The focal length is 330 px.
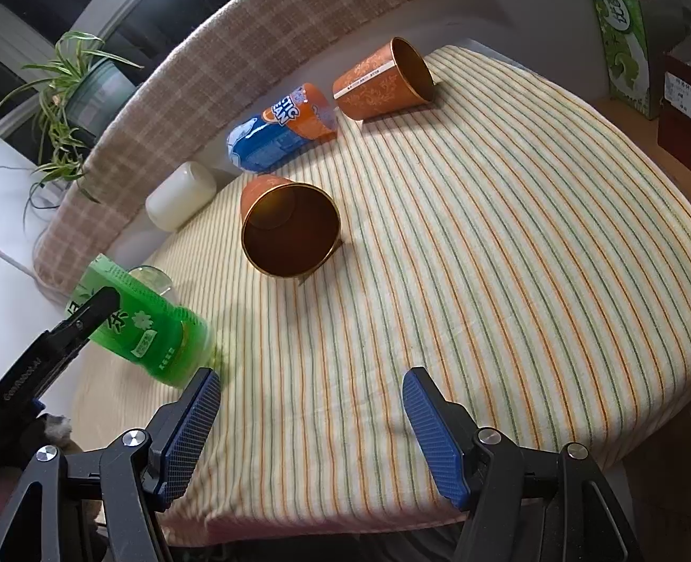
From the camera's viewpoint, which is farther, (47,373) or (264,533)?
(264,533)

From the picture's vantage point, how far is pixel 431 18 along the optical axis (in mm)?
323

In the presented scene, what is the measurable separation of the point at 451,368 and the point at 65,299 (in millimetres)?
806

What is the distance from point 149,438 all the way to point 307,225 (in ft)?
0.688

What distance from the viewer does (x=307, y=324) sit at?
0.745ft

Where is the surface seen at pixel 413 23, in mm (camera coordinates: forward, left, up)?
(326, -102, 341)

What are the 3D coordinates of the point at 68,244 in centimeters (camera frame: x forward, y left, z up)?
(45.7, 53.1, 7.4)

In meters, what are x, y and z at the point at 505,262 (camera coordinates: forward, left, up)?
(0.170, -0.092, 0.011)

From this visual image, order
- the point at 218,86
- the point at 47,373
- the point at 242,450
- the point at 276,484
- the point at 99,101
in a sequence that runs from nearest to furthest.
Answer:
the point at 47,373
the point at 276,484
the point at 242,450
the point at 218,86
the point at 99,101

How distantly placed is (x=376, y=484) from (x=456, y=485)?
0.325 feet

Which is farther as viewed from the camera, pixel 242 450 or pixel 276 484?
pixel 242 450

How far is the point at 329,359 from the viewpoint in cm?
20.3

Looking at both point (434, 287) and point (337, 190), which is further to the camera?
point (337, 190)

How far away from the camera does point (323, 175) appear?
1.014 feet

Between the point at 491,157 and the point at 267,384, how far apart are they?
23.1 centimetres

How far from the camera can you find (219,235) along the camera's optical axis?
369 mm

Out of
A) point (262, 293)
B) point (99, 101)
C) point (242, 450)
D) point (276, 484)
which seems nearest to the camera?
point (276, 484)

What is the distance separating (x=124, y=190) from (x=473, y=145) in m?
0.497

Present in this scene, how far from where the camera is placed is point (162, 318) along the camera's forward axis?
0.206 m

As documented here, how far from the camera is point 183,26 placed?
769 millimetres

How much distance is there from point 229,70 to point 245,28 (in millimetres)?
62

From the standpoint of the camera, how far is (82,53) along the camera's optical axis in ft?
1.006

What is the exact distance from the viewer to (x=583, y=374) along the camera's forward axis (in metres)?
0.119
